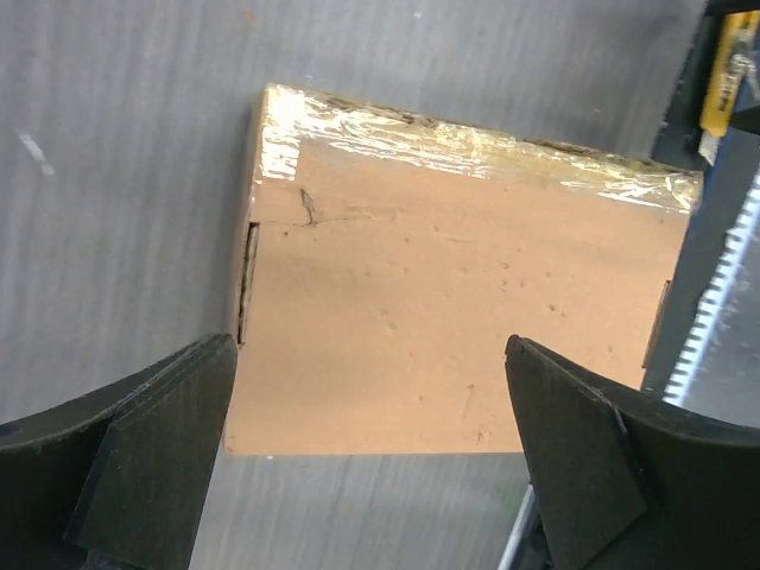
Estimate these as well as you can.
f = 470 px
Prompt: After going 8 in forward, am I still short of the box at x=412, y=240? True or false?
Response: False.

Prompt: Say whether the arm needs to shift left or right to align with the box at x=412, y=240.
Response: The answer is right.

